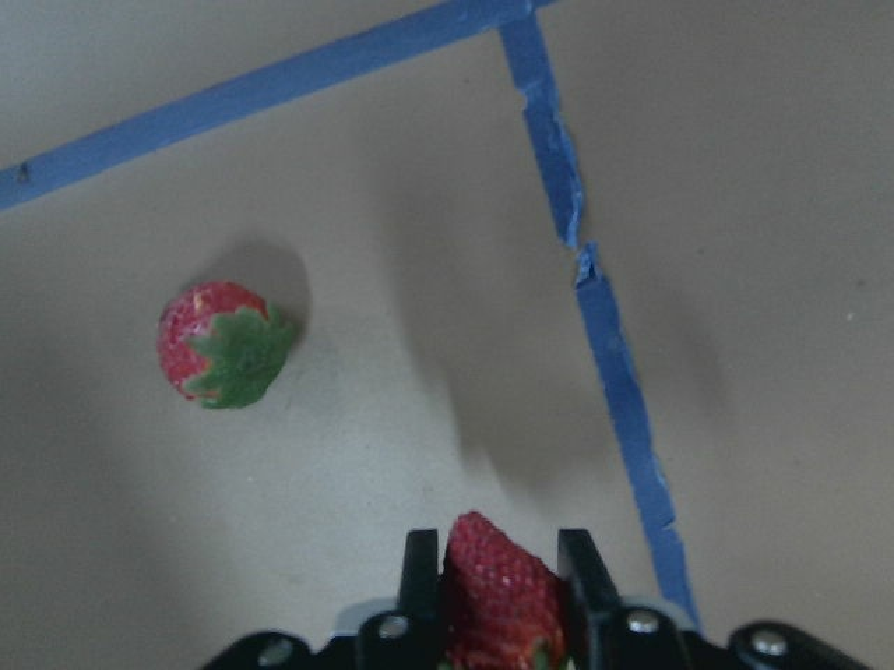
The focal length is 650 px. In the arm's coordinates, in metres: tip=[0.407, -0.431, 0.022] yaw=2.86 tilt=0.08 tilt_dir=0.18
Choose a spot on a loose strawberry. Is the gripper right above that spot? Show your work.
Loose strawberry: at (218, 346)
Where the gripper would land: (498, 570)
Gap right in the image ≈ -0.065 m
Gap up in the image ≈ 0.058 m
Image right, in the arm's axes = (cos(yaw), sin(yaw)) = (cos(2.86), sin(2.86)) = (-0.961, 0.278)
Image up, in the arm's axes = (-sin(yaw), cos(yaw)) = (-0.278, -0.961)
Move = gap right × image right + gap up × image up = -0.065 × (-0.961, 0.278) + 0.058 × (-0.278, -0.961) = (0.046, -0.074) m
Target = tip + move = (0.407, -0.431) + (0.046, -0.074) = (0.453, -0.505) m
Distance to move = √(0.046² + (-0.074)²) = 0.087 m
Lined up (within 0.02 m)? 0.087 ≥ 0.02, so no
